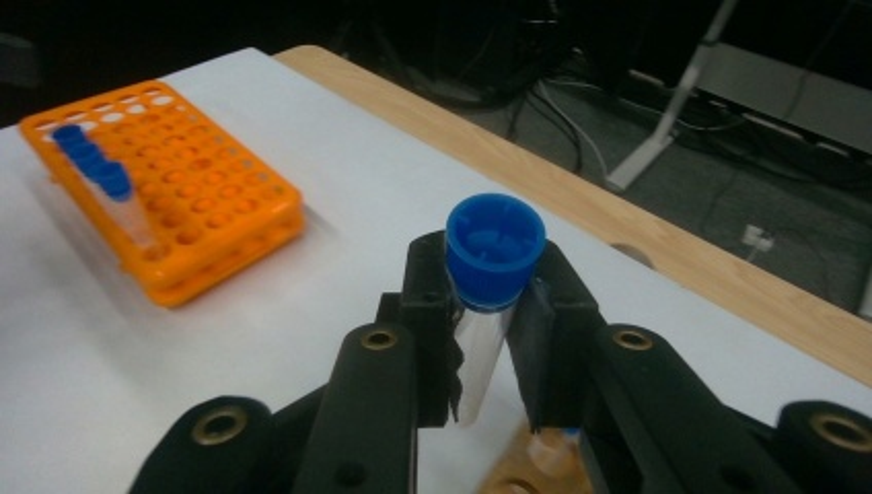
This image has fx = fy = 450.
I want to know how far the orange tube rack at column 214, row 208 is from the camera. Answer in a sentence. It's roughly 330 millimeters from the lens.
